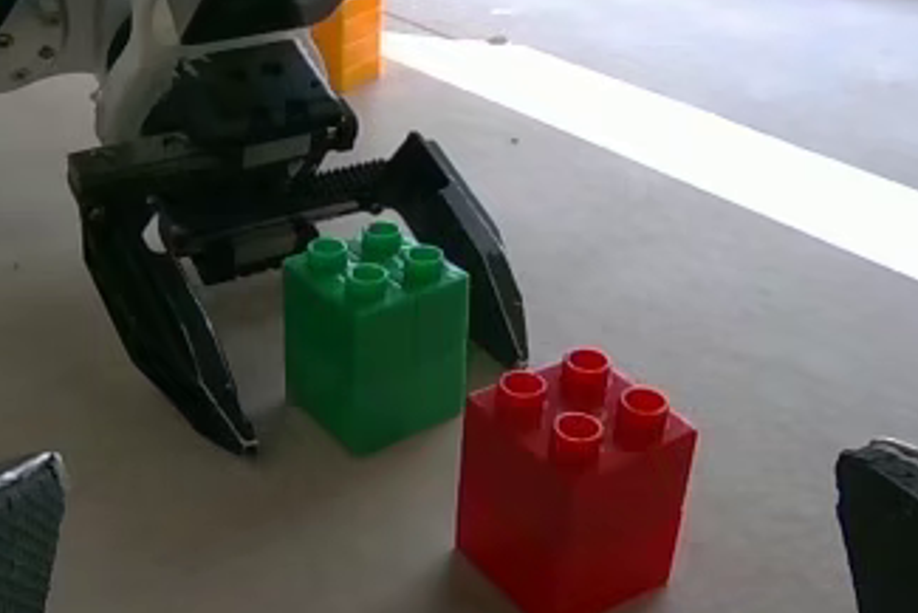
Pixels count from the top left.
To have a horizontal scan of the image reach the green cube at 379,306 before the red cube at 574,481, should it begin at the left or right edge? left
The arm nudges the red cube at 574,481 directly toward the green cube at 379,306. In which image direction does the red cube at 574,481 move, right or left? left
